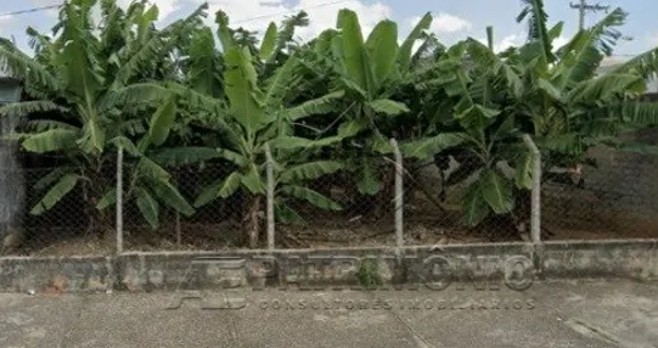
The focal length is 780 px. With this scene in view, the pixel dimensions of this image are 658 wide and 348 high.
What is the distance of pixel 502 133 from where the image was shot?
10.7 metres

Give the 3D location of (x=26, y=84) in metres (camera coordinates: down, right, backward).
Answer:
(-1.18, -4.01, -10.47)

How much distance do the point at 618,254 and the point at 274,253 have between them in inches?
176

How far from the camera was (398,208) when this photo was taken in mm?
9752

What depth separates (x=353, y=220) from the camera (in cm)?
1153

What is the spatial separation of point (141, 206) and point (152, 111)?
136 cm

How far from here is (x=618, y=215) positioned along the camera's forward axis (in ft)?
39.3

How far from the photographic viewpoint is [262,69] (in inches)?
458

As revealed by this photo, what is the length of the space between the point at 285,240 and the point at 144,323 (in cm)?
299

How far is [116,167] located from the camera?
10187 millimetres

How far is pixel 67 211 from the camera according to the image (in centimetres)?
1095

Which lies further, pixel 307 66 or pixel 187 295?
pixel 307 66

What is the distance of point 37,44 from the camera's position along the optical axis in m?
10.8

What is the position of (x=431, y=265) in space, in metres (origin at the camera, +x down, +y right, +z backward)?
(1.16, 1.29, -9.75)

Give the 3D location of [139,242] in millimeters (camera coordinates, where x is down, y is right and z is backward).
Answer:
(932, -2563, -10573)

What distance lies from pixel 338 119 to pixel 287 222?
177 centimetres

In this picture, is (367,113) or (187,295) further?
(367,113)

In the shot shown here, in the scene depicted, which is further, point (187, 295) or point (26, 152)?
point (26, 152)

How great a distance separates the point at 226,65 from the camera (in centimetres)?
970

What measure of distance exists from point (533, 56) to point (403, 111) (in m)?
1.97

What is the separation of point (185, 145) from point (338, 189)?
2419 mm
